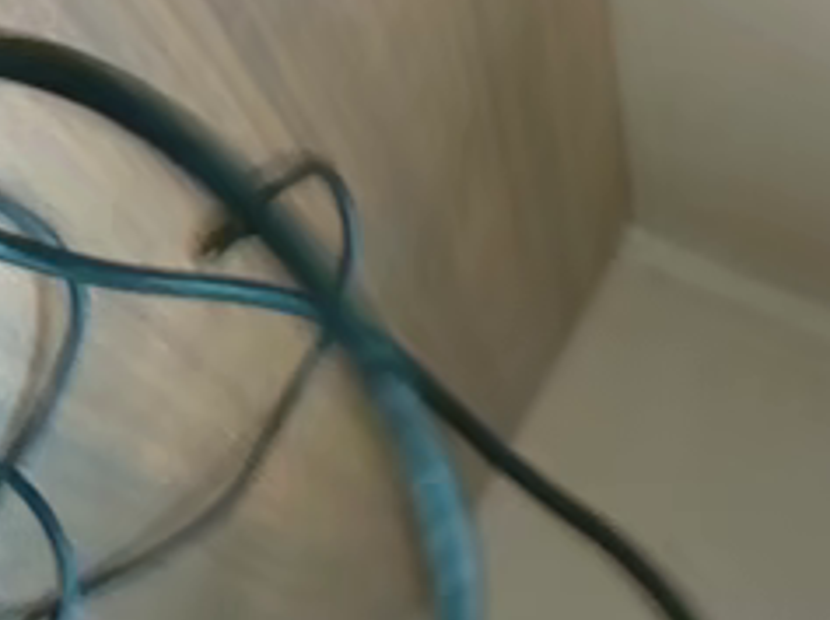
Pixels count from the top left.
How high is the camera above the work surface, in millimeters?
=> 242 millimeters.
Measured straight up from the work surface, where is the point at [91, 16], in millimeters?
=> 0 millimeters.
